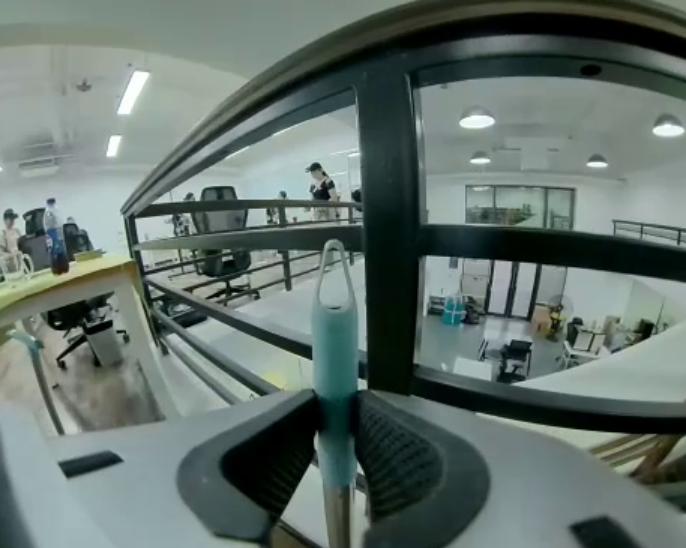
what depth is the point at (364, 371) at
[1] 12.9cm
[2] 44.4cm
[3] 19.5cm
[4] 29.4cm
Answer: 4
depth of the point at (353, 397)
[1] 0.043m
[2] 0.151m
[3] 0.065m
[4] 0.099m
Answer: 4
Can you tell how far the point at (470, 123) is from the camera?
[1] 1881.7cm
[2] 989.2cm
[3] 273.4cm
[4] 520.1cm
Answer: 3
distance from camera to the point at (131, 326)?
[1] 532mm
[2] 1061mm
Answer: 1
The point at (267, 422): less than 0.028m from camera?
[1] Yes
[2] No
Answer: 2
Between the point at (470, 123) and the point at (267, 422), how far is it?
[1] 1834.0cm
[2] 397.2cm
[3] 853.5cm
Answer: 2
